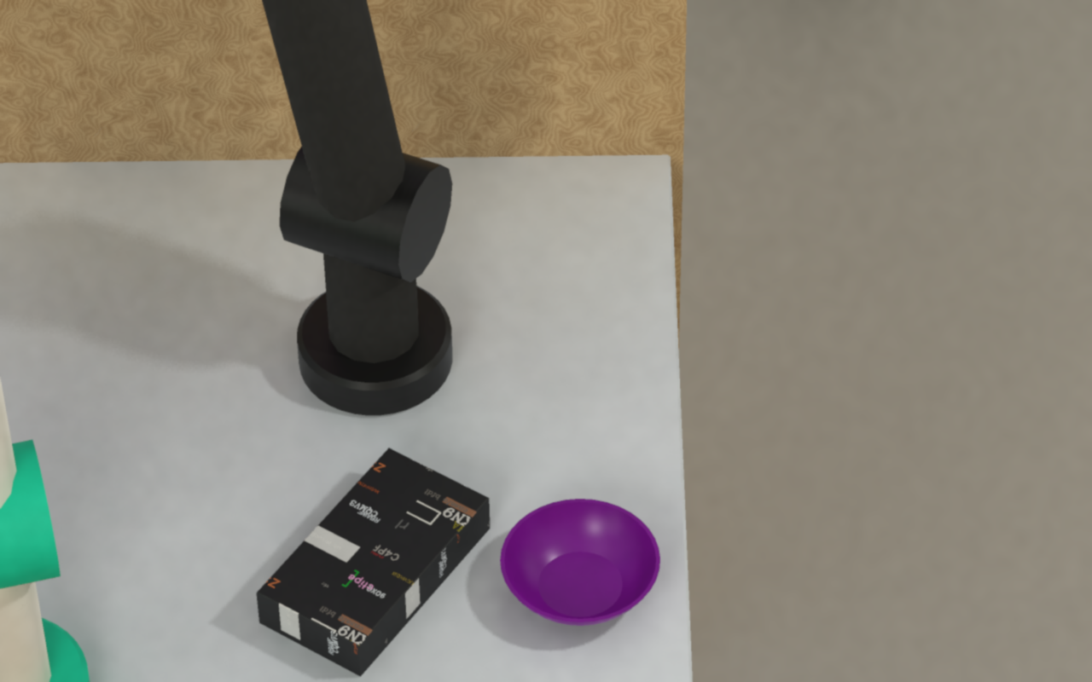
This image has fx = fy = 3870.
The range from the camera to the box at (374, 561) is 2.67 meters.
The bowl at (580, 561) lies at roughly 2.70 meters from the camera.
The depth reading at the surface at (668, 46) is 2.90 meters.
